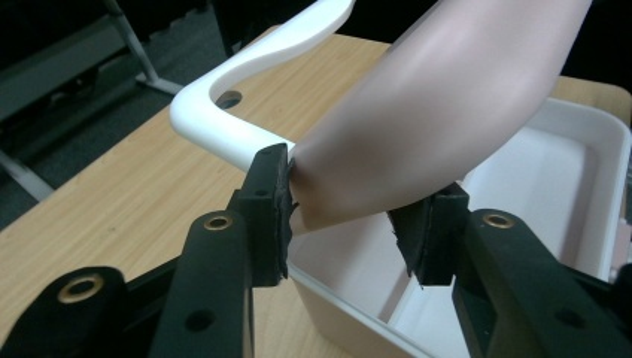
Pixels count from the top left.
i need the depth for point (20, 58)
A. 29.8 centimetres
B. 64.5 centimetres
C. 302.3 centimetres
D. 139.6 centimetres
D. 139.6 centimetres
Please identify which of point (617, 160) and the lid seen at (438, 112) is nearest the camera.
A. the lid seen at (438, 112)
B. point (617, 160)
A. the lid seen at (438, 112)
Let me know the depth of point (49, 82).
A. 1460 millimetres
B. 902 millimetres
A. 1460 millimetres
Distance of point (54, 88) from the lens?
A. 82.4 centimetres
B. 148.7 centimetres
B. 148.7 centimetres
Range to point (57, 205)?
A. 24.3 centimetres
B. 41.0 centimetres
B. 41.0 centimetres
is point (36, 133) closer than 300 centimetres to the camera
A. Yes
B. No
A. Yes
